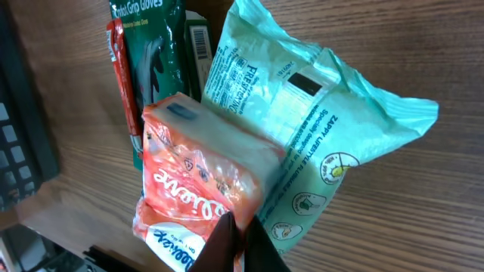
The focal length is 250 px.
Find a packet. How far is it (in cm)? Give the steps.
Position in the image: (283, 88)
Endpoints: (224, 23), (349, 168)
Size in the image = √((349 − 224)² + (168 − 23)²) = 191 px
Real size ≈ 6.9 cm
Depth = focal length × real size ÷ size in the image = 250 × 6.9 ÷ 191 = 9.0 cm
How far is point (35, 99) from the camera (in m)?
0.43
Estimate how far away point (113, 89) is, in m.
0.31
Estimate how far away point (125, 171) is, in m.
0.35
